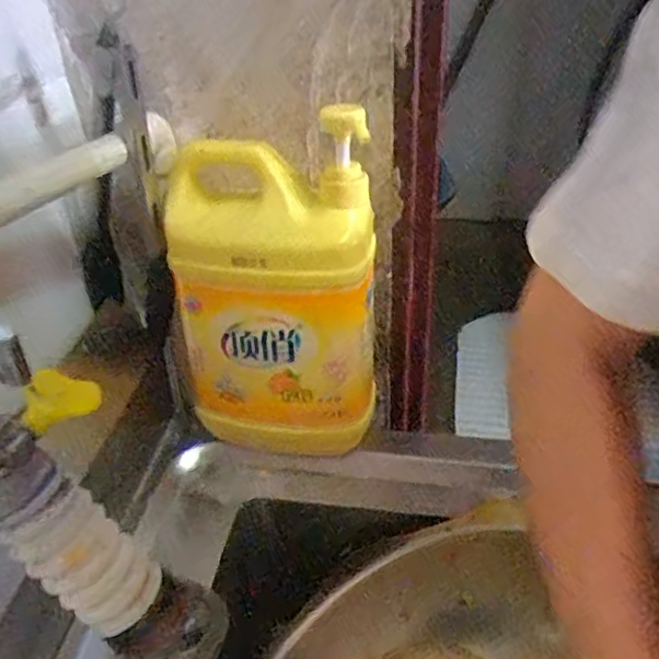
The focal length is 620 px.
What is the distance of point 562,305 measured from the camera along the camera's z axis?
13.11 inches

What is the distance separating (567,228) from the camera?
0.281 metres

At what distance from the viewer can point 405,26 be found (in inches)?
15.30

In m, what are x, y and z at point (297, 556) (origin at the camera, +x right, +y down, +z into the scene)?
(-0.025, 0.178, 0.488)

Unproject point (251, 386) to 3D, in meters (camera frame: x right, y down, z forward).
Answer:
(-0.058, 0.043, 0.463)

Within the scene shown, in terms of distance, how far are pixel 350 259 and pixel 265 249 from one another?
56 mm

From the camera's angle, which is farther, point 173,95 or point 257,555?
point 257,555

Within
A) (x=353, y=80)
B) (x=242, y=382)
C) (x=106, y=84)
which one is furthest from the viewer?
(x=242, y=382)

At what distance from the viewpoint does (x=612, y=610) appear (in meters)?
0.345

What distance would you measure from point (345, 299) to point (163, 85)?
0.615ft

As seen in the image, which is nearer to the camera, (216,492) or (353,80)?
(353,80)

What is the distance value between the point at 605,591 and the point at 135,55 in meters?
0.417

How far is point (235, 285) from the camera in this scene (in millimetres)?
420

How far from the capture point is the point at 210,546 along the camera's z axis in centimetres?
47.9

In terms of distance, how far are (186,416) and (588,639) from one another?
0.335 meters

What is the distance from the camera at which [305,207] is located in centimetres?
40.6

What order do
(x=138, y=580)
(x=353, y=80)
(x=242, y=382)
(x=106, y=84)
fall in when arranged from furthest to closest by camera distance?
(x=242, y=382) → (x=353, y=80) → (x=106, y=84) → (x=138, y=580)

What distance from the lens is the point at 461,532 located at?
1.478 feet

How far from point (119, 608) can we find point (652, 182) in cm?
25.1

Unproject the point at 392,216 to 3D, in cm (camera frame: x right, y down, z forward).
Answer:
(4.8, -8.6, 47.1)

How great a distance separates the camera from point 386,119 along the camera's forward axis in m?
0.426

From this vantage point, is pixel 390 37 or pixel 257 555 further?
pixel 257 555

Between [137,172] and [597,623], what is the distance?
39.4cm
